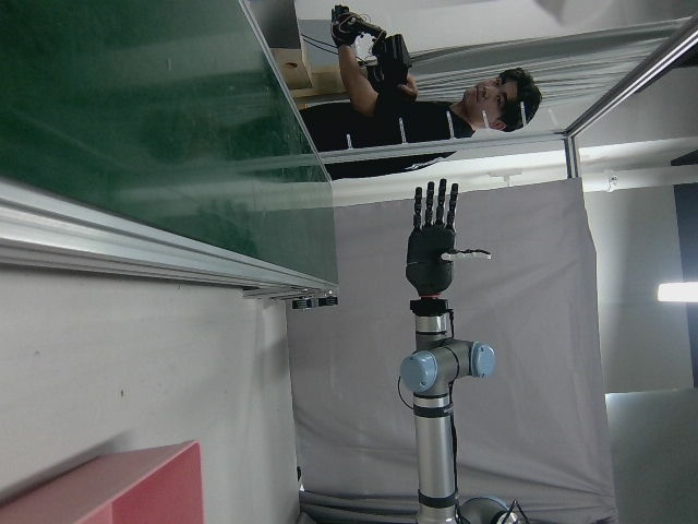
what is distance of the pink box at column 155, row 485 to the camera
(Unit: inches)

21.2 inches.

